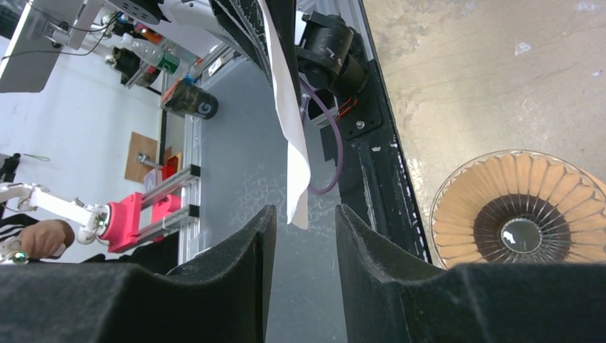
I need to know: is the spot at pixel [377, 132] over 35 inches from the camera? True or false?
false
Estimate the camera's range to the spot at pixel [185, 21]. A rough figure will do.
17 inches
The spot at pixel [362, 246] is less than 1 inch from camera, true? True or false?
false
Do you think the spot at pixel [179, 221] or the spot at pixel [436, 173] is closer to the camera?
the spot at pixel [436, 173]
